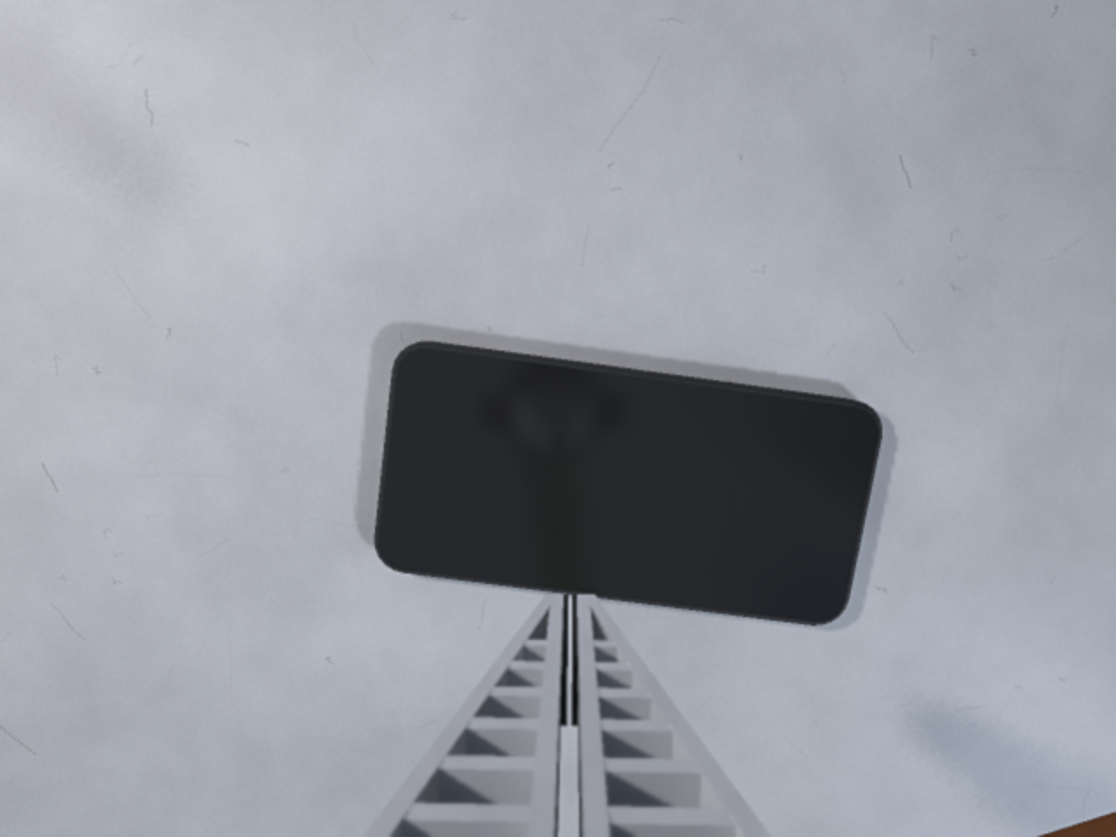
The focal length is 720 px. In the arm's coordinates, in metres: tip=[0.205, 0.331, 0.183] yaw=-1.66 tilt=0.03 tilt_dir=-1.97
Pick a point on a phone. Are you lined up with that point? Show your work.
Phone: pixel (623, 483)
Where the gripper would land: (562, 496)
Error right in the image ≈ 0.019 m
Error up in the image ≈ 0.004 m
Image right, in the arm's axes = (cos(yaw), sin(yaw)) = (cos(-1.66), sin(-1.66)) = (-0.089, -0.996)
Image up, in the arm's axes = (-sin(yaw), cos(yaw)) = (0.996, -0.089)
Move = error right × image right + error up × image up = 0.019 × (-0.089, -0.996) + 0.004 × (0.996, -0.089) = (0.002, -0.019) m
Target = tip + move = (0.205, 0.331) + (0.002, -0.019) = (0.207, 0.312) m
Length of the move = √(0.002² + (-0.019)²) = 0.019 m
Lined up (within 0.02 m)? 0.019 < 0.02, so yes
